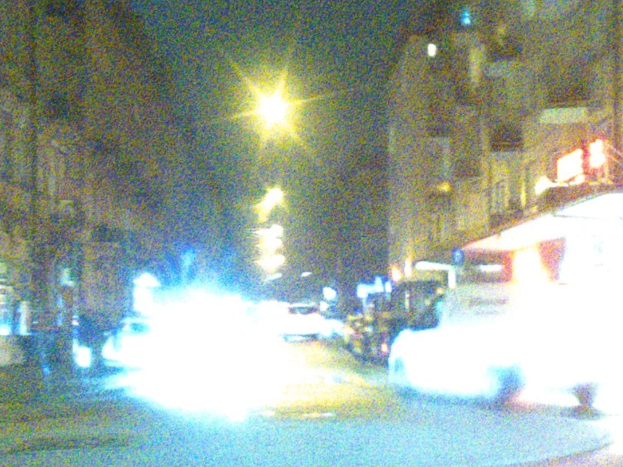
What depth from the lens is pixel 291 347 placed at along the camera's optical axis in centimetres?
6647

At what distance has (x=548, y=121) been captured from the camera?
31.6m

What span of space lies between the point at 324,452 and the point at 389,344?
2329cm

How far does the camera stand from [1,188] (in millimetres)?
34836

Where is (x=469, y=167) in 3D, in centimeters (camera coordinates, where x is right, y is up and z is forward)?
(613, 244, 4534)

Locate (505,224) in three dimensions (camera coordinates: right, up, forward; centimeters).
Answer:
(624, 30, 3742)

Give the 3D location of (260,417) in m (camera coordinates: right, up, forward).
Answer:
(-0.62, -2.15, 14.33)

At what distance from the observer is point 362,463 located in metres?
10.5

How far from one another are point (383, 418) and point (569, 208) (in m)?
13.2

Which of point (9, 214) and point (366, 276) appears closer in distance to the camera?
point (9, 214)

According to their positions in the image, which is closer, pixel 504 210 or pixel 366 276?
pixel 504 210

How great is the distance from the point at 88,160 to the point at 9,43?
47.0ft

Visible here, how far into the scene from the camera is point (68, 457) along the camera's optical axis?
1121 cm

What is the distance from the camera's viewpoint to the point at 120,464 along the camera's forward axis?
35.7 ft

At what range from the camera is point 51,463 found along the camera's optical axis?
11.1m

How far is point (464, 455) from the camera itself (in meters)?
10.9

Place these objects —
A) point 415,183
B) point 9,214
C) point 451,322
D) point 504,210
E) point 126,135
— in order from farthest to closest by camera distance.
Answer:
1. point 415,183
2. point 126,135
3. point 504,210
4. point 9,214
5. point 451,322

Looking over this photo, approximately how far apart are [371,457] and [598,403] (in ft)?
23.8

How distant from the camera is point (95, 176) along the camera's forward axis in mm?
52160

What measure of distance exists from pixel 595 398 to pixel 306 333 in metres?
50.0

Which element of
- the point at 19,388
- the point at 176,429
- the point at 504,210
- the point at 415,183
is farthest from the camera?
the point at 415,183

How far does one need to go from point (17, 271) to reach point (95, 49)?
64.1 ft

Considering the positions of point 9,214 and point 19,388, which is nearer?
point 19,388
